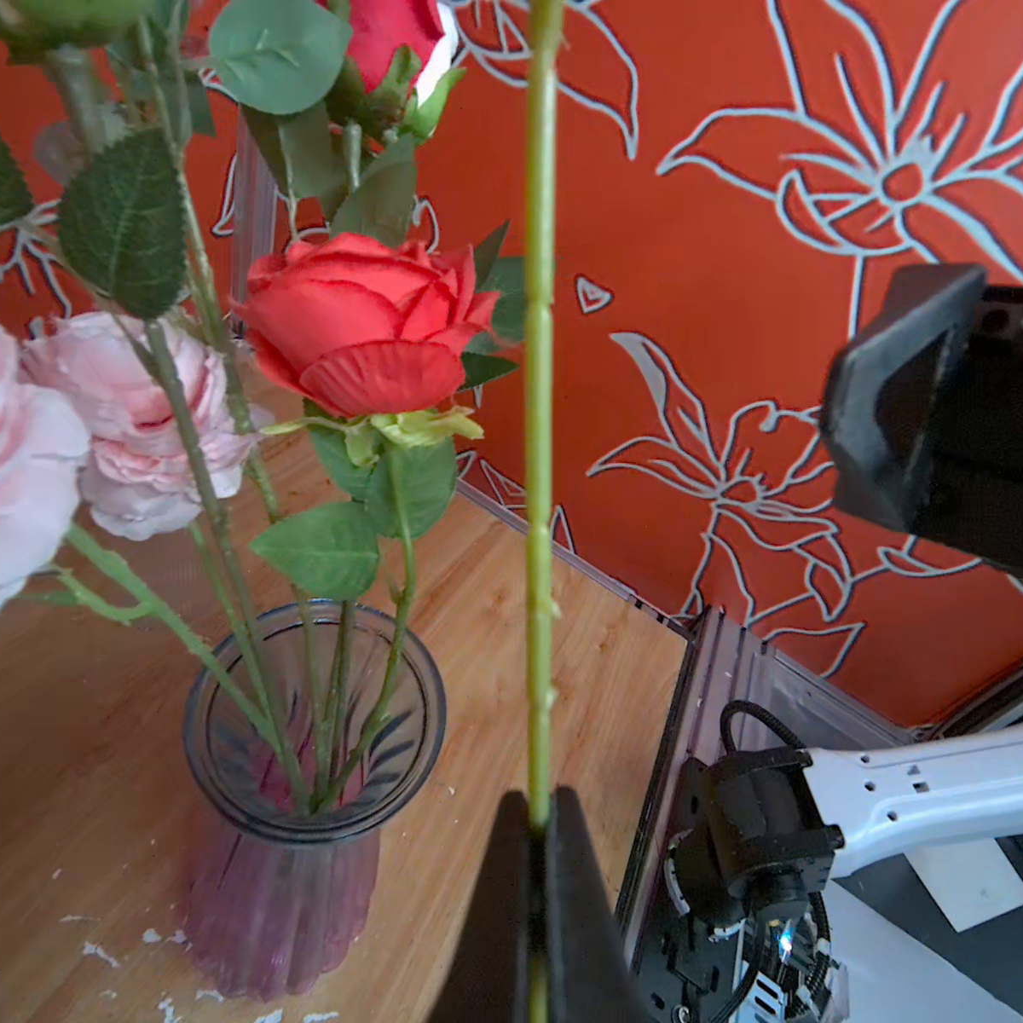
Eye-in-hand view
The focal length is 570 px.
- How far apart are the vase seen at [244, 892] and the red rose seen at [363, 317] in real space, point to point? Use inches. Reply in plain English.
- Straight line: 10.2 in.
- how wide the red rose seen at [363, 317] is? Use inches. Reply in plain English.
- Roughly 2.6 in.
- For the vase seen at [244, 892] and the stem seen at [397, 488], whose distance to the camera is larger? Reply in plain English.
- The more distant is the vase.
